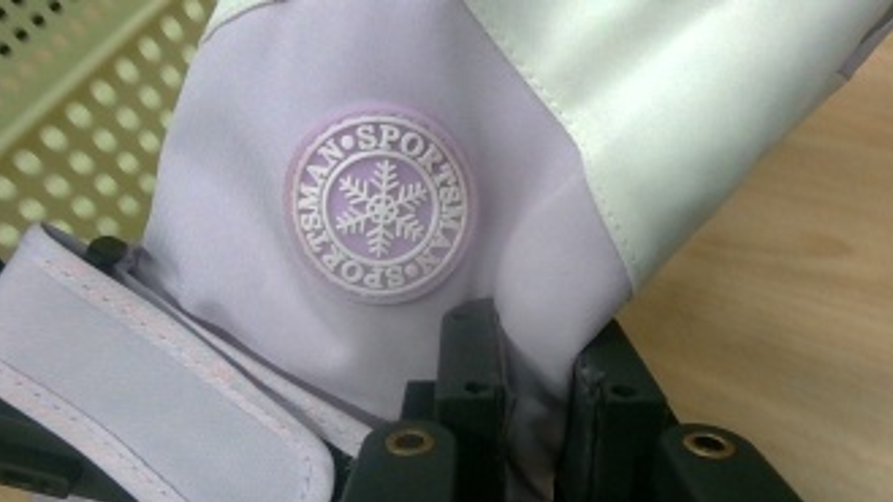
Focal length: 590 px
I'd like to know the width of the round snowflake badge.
1.0 inches
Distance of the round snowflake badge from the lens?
3.5 inches
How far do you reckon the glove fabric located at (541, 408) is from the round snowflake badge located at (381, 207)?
1.6 inches
